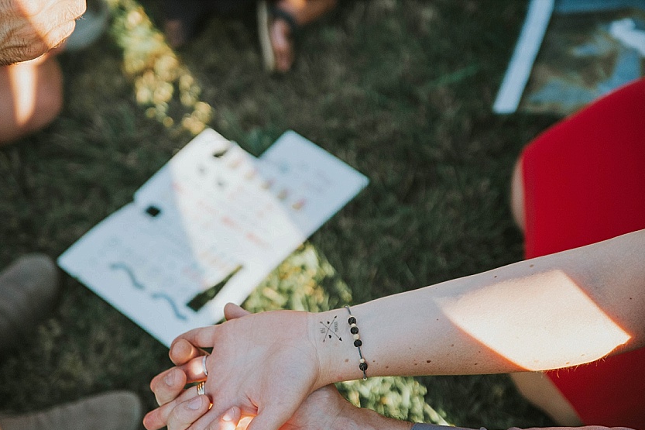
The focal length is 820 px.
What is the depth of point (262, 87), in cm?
104.2
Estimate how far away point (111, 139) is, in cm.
99.5
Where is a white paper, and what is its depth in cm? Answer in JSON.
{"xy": [209, 229], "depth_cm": 91.0}
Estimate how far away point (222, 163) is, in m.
0.96
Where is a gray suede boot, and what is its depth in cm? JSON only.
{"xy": [0, 314], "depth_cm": 84.5}
